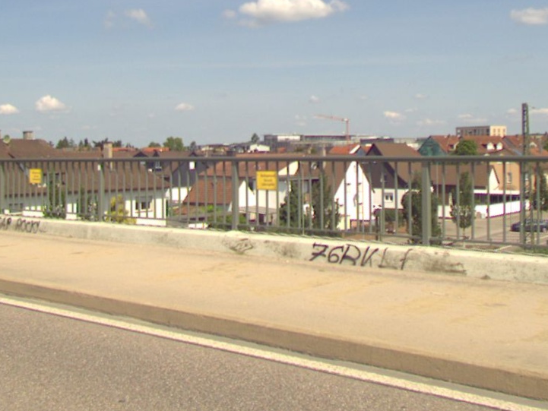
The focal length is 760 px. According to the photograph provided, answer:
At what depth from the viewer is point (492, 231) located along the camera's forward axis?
24.4 feet

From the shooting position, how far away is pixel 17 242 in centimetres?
1075

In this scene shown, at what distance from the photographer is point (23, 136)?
58.7 meters

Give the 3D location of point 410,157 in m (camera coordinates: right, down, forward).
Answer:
(1.37, -0.49, 7.84)

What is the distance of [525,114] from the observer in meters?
60.2

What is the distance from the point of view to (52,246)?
10.3 meters

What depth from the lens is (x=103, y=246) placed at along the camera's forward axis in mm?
10110

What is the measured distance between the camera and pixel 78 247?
397 inches

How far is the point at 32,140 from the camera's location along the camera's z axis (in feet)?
194

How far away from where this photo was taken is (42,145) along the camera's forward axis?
195ft

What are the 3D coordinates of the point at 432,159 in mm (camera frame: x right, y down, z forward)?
(1552, -451, 7659)
